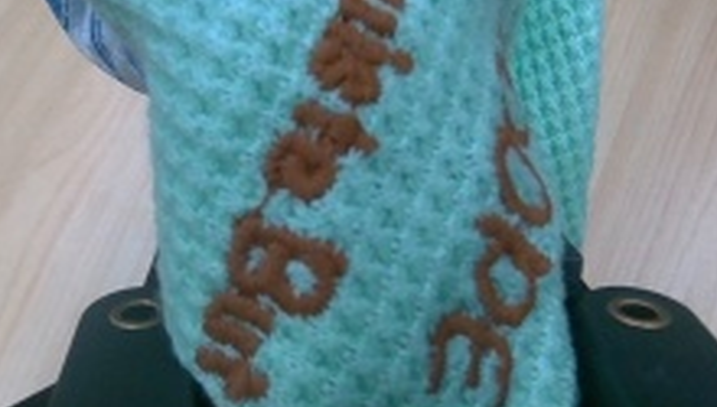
**For pixel 109,183 and pixel 549,392, which is farther from the camera?**
Pixel 109,183, I'd say.

**For pixel 125,210 and the cloth @ 376,151, which is farther from the camera?**
Pixel 125,210, I'd say.

**For pixel 669,236 and pixel 268,14, which is farther from the camera?**
Pixel 669,236, I'd say.

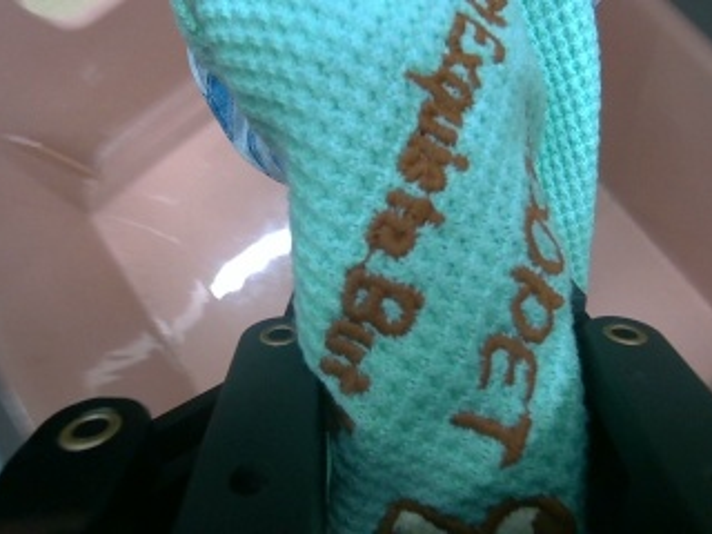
**For pixel 310,125 and pixel 232,163, which is farther from the camera?**
Pixel 232,163, I'd say.

